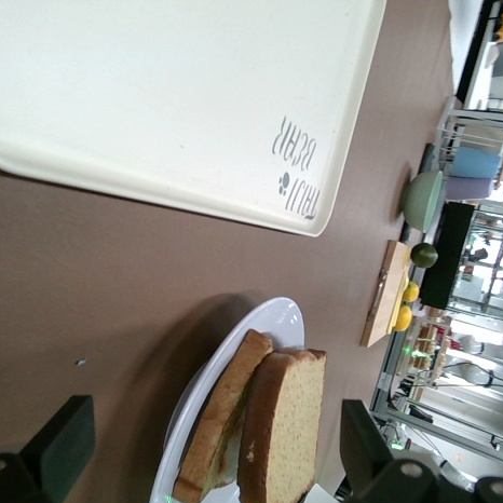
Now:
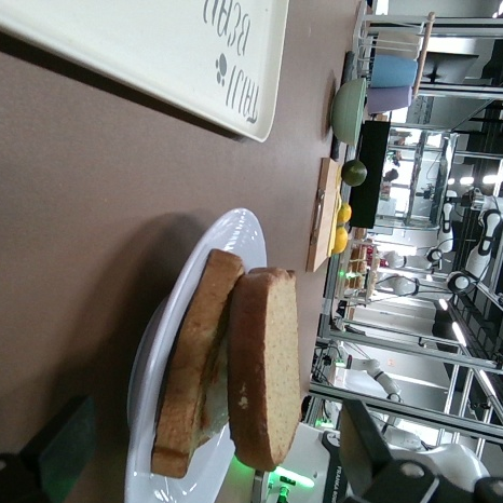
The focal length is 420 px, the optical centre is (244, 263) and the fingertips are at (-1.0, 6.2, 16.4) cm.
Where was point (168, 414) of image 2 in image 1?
[193, 454]
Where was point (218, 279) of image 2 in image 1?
[250, 353]
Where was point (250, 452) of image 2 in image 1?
[249, 499]
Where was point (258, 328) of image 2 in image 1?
[271, 399]
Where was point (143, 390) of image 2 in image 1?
[175, 429]
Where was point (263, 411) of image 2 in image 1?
[264, 467]
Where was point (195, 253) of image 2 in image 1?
[235, 330]
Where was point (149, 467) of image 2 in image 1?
[170, 493]
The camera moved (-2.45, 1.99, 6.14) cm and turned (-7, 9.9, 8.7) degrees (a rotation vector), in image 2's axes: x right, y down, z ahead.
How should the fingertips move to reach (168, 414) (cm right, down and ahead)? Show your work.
In image 1: (193, 454)
Lens distortion: small
Corrected for the turn = (193, 454) rotated by (7, -9.9, -8.7) degrees = (147, 411)
Shift in x = 147 − 168 = -21 px
Pixels from centre = 147 − 244 = -97 px
Depth = (focal length × move right − pixels from centre × move ahead) ÷ shift = (420 × (-2.45) − (-97) × 6.14) ÷ (-21) = (-1029 − (-595.58)) ÷ (-21) = -433.42 ÷ (-21) = 20.6 cm
Right of the camera = (x − centre x) × depth ÷ focal length = (168 − 244) × 20.6 ÷ 420 = -3.7 cm
Down from the camera = (y − centre y) × depth ÷ focal length = (414 − 263) × 20.6 ÷ 420 = 7.4 cm
From the fingertips = (right, down, depth) − fingertips = (-3.7, 7.4, 20.6) − (-1.0, 6.2, 16.4) = (-2.7, 1.2, 4.2) cm
Between the fingers? no
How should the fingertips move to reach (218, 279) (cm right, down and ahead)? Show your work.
In image 1: (250, 353)
Lens distortion: small
Corrected for the turn = (250, 353) rotated by (7, -9.9, -8.7) degrees = (187, 305)
Shift in x = 187 − 218 = -31 px
Pixels from centre = 187 − 244 = -57 px
Depth = (focal length × move right − pixels from centre × move ahead) ÷ shift = (420 × (-2.45) − (-57) × 6.14) ÷ (-31) = (-1029 − (-349.98)) ÷ (-31) = -679.02 ÷ (-31) = 21.9 cm
Right of the camera = (x − centre x) × depth ÷ focal length = (218 − 244) × 21.9 ÷ 420 = -1.4 cm
Down from the camera = (y − centre y) × depth ÷ focal length = (279 − 263) × 21.9 ÷ 420 = 0.8 cm
From the fingertips = (right, down, depth) − fingertips = (-1.4, 0.8, 21.9) − (-1.0, 6.2, 16.4) = (-0.4, -5.4, 5.5) cm
Between the fingers? no
